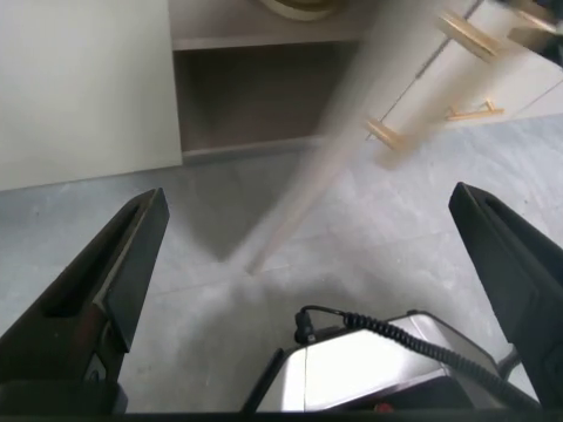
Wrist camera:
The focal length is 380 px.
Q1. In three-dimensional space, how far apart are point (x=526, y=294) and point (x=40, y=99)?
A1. roughly 0.550 m

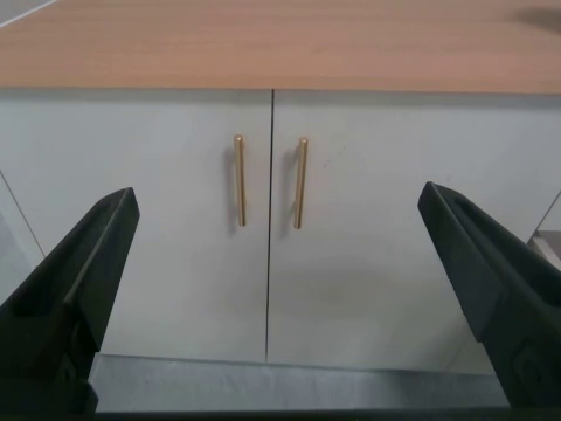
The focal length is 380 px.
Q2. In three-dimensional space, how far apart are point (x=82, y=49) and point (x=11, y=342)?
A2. roughly 0.524 m

